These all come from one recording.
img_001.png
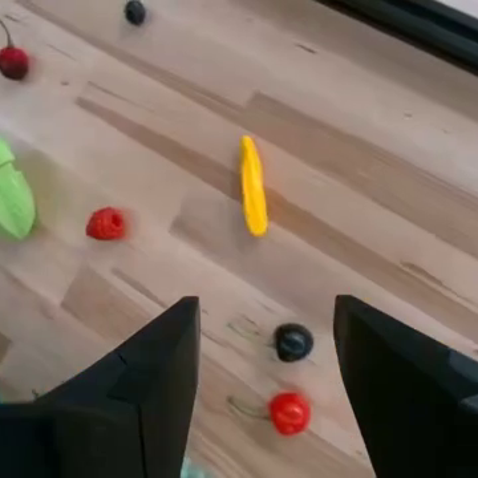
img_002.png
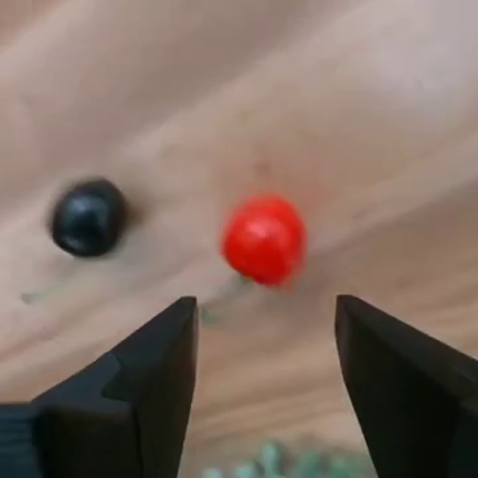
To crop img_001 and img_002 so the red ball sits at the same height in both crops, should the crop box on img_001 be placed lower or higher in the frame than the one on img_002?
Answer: lower
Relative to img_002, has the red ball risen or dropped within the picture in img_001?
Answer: dropped
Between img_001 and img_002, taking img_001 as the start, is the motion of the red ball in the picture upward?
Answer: yes
